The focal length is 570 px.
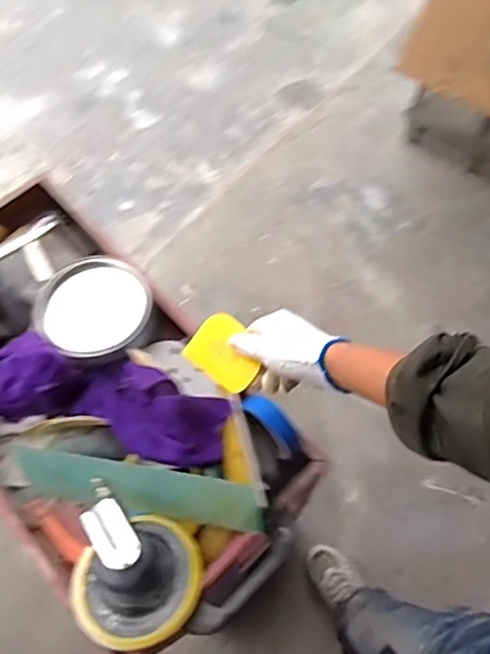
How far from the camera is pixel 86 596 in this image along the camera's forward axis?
675 mm

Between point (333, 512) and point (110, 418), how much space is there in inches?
31.60

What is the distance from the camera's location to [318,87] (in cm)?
199.4

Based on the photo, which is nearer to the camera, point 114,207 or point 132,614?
point 132,614

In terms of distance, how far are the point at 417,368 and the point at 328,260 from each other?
3.896 feet

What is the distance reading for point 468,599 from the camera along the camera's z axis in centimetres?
129.2

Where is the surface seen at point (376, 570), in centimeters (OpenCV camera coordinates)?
(30.1, 55.4, 131.5)

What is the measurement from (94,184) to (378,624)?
145.6cm

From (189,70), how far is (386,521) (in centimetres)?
151.8

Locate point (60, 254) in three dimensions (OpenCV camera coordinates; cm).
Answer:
(-29.2, -11.6, 92.1)

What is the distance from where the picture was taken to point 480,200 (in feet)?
5.816

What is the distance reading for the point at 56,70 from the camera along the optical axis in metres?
2.089

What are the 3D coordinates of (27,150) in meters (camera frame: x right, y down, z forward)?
(-0.694, -0.563, 1.841)

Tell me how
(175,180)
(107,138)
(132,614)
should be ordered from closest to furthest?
1. (132,614)
2. (175,180)
3. (107,138)

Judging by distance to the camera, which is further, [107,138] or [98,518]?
[107,138]

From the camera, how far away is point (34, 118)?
6.458 feet

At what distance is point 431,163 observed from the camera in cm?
176.6

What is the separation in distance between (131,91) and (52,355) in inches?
55.70

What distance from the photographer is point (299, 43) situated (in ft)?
6.372

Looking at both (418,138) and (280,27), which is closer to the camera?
(418,138)

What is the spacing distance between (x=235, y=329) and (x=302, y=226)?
3.700 ft

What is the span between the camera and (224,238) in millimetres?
1755

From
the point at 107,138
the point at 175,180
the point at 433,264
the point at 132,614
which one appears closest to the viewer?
the point at 132,614
